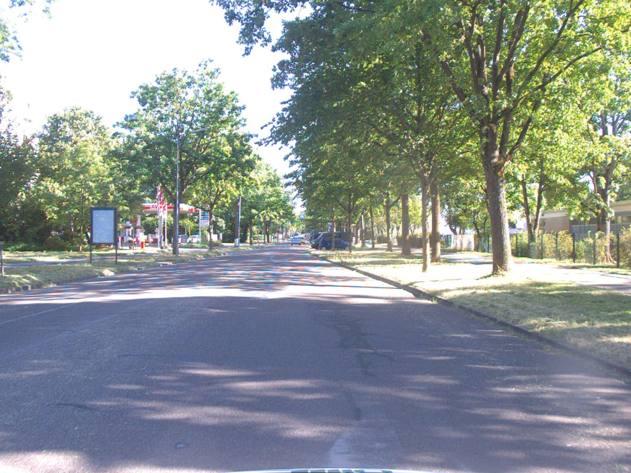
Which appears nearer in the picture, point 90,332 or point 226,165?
point 90,332

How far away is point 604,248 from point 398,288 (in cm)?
1762

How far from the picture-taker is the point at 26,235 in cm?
6518

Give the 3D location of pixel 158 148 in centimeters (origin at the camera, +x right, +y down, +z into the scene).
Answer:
(-1164, -621, 4702)

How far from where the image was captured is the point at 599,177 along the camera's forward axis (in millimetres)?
32002

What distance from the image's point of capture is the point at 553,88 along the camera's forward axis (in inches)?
891

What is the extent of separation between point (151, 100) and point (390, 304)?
37.0m

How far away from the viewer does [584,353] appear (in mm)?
8585

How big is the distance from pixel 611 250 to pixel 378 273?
39.3ft

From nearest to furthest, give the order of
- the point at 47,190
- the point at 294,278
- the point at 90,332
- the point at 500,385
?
1. the point at 500,385
2. the point at 90,332
3. the point at 294,278
4. the point at 47,190

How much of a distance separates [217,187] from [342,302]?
4095 centimetres

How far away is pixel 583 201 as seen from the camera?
1395 inches

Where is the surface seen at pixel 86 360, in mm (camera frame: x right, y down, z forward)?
(-2760, 1430, 7655)

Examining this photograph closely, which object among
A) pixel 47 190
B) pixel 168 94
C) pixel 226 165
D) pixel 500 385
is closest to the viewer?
pixel 500 385

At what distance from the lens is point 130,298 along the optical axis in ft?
51.1

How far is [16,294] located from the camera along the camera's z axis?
19.6m

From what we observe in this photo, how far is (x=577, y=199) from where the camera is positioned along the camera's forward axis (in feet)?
120

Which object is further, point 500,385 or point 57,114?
point 57,114

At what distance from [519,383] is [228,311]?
7158 mm

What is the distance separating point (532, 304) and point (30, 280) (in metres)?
16.8

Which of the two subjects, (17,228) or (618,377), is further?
(17,228)

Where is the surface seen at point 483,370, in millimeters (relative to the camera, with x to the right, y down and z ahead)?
(1979, 1507, 7536)

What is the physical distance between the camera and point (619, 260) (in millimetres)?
31126
